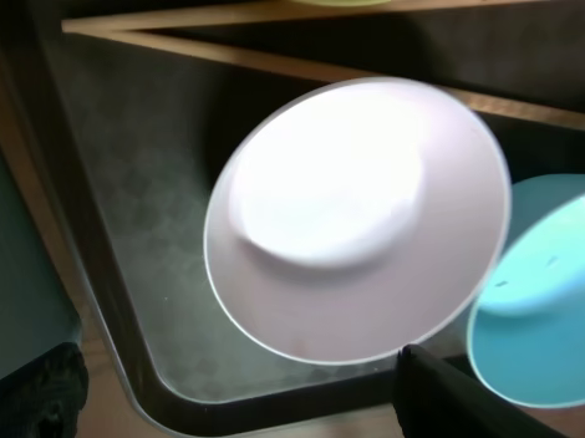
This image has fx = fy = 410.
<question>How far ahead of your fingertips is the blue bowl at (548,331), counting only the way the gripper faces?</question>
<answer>4.2 inches.</answer>
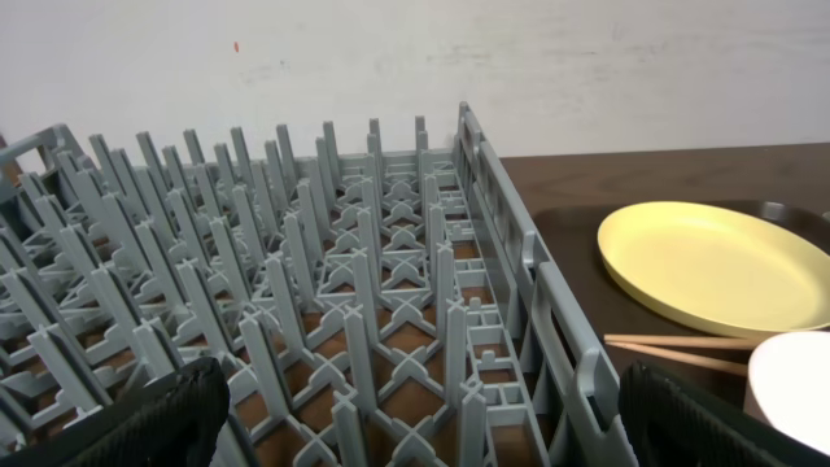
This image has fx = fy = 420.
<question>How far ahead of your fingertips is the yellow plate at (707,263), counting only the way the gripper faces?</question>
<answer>10.2 inches.</answer>
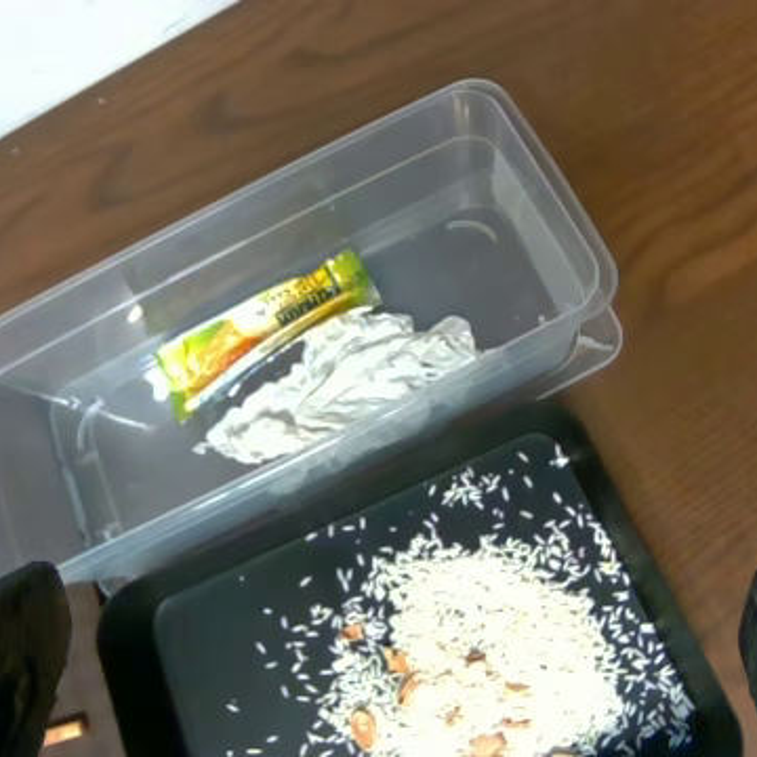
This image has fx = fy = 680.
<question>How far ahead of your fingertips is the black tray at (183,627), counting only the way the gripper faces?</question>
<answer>8.3 inches.</answer>
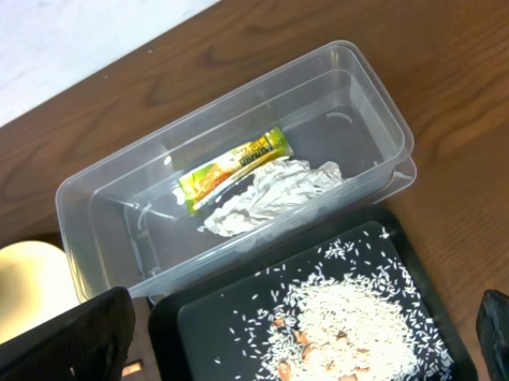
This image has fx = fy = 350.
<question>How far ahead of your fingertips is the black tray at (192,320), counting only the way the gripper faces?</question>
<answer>8.3 inches.</answer>
